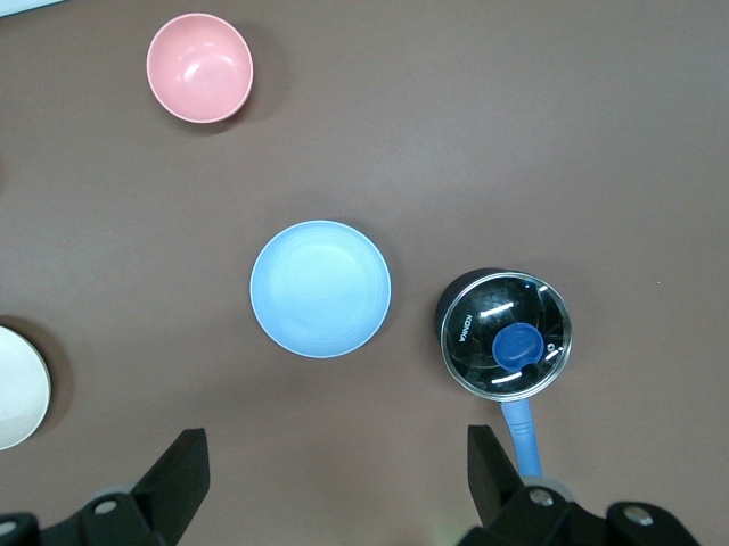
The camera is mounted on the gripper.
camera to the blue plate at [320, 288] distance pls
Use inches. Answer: 25.4 inches
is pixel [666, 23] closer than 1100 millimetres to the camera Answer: yes
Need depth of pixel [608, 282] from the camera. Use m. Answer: 0.642 metres
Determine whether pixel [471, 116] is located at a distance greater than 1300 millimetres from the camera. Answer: no
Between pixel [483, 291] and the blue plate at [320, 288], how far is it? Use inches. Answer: 9.1 inches
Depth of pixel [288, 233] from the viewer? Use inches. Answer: 24.4 inches
